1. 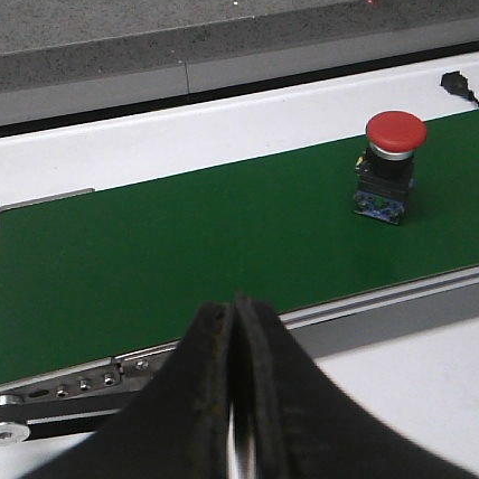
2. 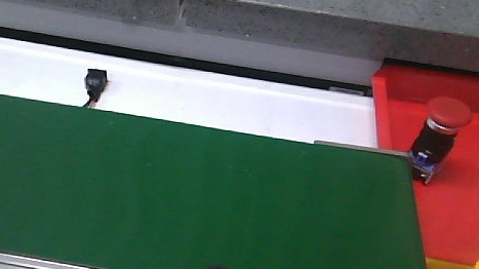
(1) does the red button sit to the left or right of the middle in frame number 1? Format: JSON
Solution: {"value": "right"}
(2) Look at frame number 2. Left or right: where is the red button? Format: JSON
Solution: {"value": "right"}
